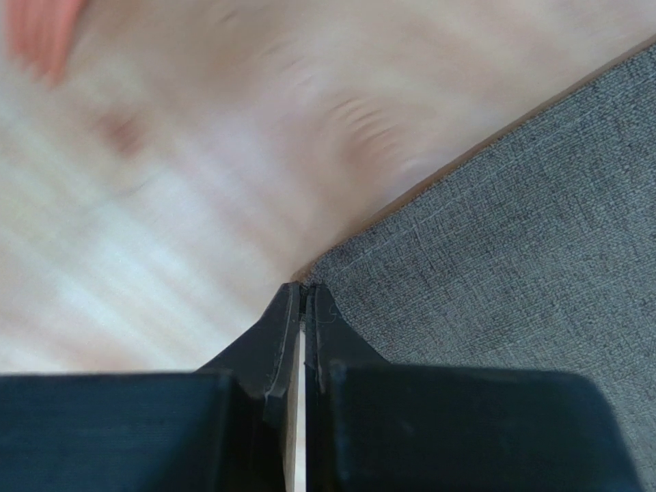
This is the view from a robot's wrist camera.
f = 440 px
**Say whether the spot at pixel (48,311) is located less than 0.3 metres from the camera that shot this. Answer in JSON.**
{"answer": true}

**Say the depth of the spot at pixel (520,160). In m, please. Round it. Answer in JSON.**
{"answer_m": 0.14}

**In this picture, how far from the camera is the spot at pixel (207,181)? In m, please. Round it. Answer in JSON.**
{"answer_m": 0.14}

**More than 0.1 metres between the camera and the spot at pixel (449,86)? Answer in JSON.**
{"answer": true}

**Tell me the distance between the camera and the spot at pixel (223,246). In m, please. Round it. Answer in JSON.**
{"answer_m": 0.15}

